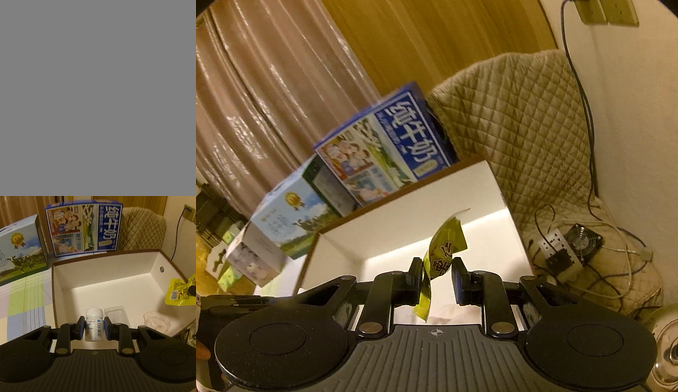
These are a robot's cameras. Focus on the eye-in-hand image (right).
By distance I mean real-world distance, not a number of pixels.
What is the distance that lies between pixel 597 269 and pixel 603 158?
32.3cm

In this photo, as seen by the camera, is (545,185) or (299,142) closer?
(545,185)

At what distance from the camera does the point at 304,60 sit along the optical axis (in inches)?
39.01

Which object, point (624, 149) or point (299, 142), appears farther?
point (299, 142)

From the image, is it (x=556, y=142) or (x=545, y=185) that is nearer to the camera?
(x=556, y=142)

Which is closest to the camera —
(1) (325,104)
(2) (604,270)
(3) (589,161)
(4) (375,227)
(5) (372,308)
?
(5) (372,308)

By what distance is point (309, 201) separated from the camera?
500 mm

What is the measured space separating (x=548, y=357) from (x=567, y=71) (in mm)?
648

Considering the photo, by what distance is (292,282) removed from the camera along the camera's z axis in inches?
21.15

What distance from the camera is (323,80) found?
109.5 centimetres

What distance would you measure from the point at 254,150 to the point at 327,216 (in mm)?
1346

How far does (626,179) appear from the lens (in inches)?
17.76

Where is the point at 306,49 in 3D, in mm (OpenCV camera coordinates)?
(-790, -977, 951)

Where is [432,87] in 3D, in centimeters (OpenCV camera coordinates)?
(-1.0, -29.7, 49.5)

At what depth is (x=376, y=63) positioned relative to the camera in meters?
0.446

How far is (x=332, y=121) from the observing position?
1279 millimetres

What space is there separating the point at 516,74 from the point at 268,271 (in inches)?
37.35

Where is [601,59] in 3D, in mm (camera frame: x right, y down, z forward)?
(383, -345, 322)

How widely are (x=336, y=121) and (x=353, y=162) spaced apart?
1.004 m

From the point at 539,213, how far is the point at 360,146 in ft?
1.807

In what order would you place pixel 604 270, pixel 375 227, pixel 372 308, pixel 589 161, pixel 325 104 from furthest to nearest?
1. pixel 325 104
2. pixel 589 161
3. pixel 604 270
4. pixel 375 227
5. pixel 372 308

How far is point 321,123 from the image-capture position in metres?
1.258

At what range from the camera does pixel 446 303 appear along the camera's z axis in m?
0.305
